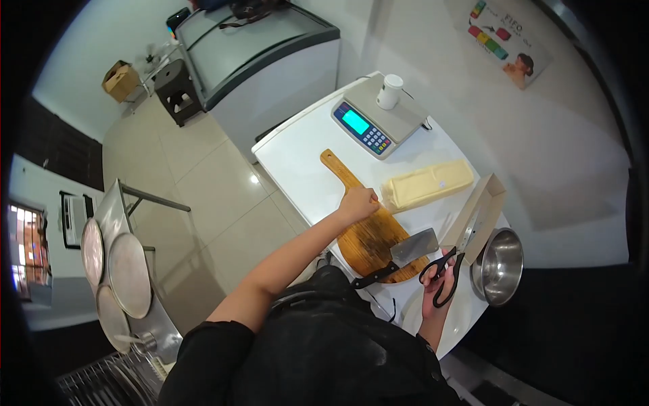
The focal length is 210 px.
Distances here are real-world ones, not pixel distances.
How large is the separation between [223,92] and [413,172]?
0.77 m

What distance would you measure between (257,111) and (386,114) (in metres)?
0.56

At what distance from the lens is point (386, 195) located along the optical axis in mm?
496

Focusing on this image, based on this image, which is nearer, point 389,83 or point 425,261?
point 389,83

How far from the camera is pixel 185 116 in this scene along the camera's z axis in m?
1.39

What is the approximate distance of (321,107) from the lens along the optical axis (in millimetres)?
579

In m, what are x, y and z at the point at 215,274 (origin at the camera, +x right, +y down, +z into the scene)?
(-0.771, 0.415, 1.254)

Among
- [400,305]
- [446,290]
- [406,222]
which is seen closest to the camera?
[446,290]

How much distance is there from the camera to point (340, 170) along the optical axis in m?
0.54

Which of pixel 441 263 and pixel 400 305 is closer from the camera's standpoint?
pixel 441 263

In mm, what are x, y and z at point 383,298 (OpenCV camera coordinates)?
(152, 224, 512)

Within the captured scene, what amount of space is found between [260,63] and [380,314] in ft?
3.14

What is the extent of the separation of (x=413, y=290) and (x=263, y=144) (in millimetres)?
593

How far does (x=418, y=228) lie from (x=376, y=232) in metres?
0.13

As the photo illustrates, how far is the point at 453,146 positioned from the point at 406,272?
1.481 ft

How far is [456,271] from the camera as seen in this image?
0.992 ft

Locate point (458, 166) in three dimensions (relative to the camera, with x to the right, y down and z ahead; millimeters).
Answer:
(377, -139, 496)

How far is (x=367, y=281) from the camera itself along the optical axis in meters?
0.48

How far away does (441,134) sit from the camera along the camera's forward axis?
0.58 meters

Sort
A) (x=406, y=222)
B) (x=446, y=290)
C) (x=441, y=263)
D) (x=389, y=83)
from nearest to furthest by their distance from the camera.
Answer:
(x=446, y=290) < (x=441, y=263) < (x=389, y=83) < (x=406, y=222)

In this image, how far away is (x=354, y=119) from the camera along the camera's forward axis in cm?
54.6

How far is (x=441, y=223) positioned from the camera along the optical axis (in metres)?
0.55
